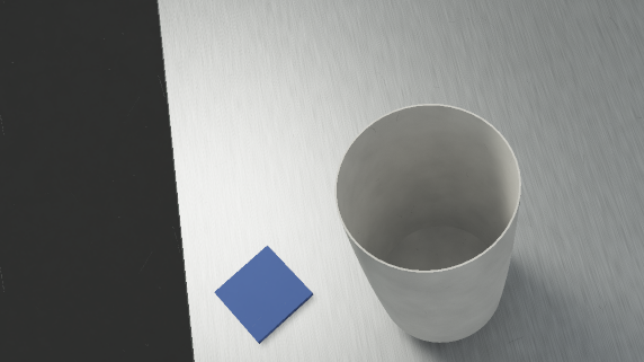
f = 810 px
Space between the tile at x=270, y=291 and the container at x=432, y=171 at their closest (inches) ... 2.4 inches
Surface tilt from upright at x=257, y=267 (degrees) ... 90°
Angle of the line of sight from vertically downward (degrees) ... 28°
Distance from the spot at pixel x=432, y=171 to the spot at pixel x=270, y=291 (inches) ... 7.9 inches
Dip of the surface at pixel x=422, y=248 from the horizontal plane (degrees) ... 0°
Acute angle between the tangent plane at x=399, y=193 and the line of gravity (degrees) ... 2°
